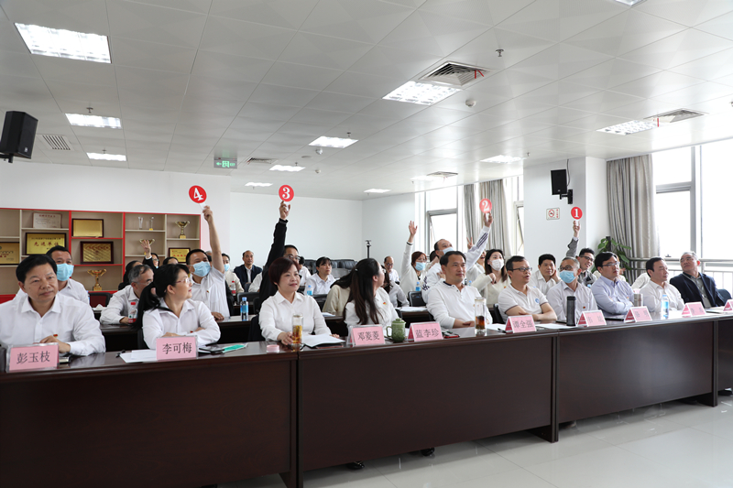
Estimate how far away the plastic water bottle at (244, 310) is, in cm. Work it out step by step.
Edges: (244, 296), (244, 321)
True size ≈ 20.9 cm
Size in pixels = 321 − 296 = 25 px
Focal length ≈ 460 px
Distance = focal length × true size ÷ size in pixels = 460 × 20.9 ÷ 25 = 384.6 cm
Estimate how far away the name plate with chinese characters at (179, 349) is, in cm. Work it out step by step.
Edges: (156, 350), (197, 347)
True size ≈ 19.8 cm
Size in pixels = √((197 − 156)² + (350 − 347)²) = 41 px
Distance = focal length × true size ÷ size in pixels = 460 × 19.8 ÷ 41 = 222.1 cm
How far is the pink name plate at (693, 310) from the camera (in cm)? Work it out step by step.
Edges: (681, 314), (705, 311)
True size ≈ 19.9 cm
Size in pixels = √((705 − 681)² + (314 − 311)²) = 24 px
Distance = focal length × true size ÷ size in pixels = 460 × 19.9 ÷ 24 = 381.4 cm
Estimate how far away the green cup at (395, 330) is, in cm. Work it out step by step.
Edges: (396, 318), (396, 342)
True size ≈ 14.1 cm
Size in pixels = 342 − 318 = 24 px
Distance = focal length × true size ÷ size in pixels = 460 × 14.1 ÷ 24 = 270.2 cm
